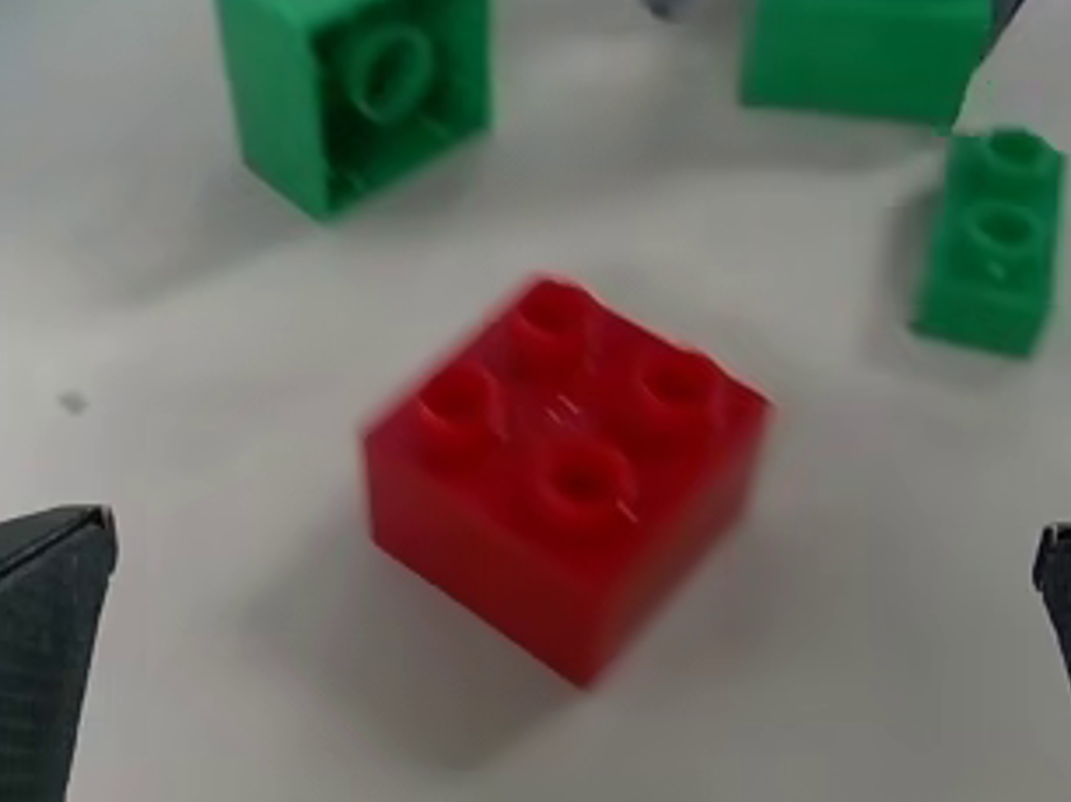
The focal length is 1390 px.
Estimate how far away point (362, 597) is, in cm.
15.4
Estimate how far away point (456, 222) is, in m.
0.194
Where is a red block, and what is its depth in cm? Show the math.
Position in the image: (561, 464)
Edge pixels: (460, 601), (652, 329)
Apparent size = sqrt((652 - 460)^2 + (601 - 329)^2) = 333 px
Real size ≈ 3.6 cm
Distance = focal length * real size / apparent size = 1390 * 3.6 / 333 = 15.0 cm
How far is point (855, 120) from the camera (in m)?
0.206
